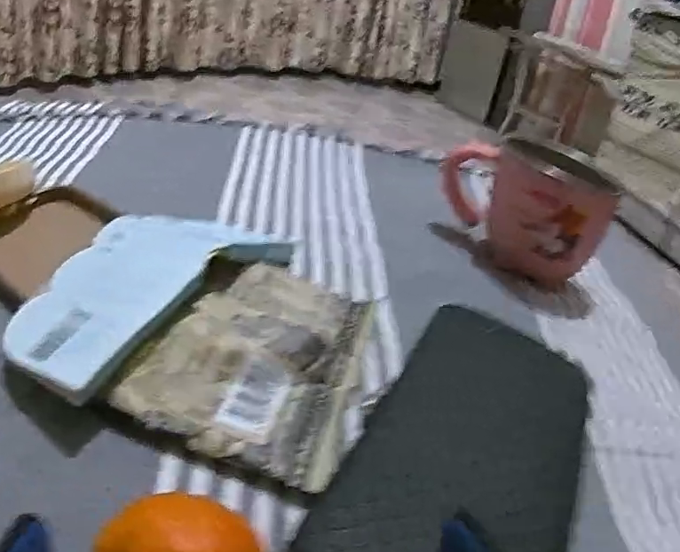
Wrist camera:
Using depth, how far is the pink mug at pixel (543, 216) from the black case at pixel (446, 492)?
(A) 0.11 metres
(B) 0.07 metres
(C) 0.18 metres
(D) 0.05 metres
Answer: C
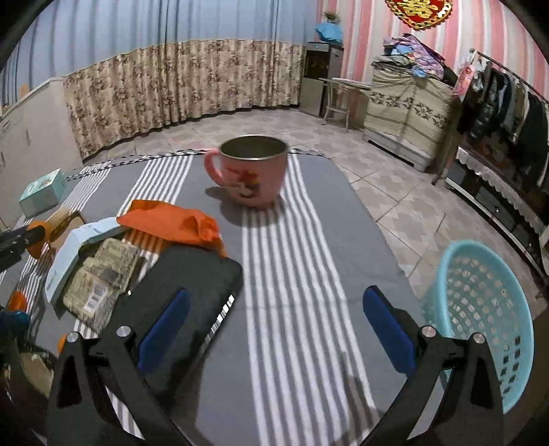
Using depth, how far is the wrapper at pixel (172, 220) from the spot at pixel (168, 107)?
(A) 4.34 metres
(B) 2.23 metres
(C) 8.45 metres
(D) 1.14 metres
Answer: B
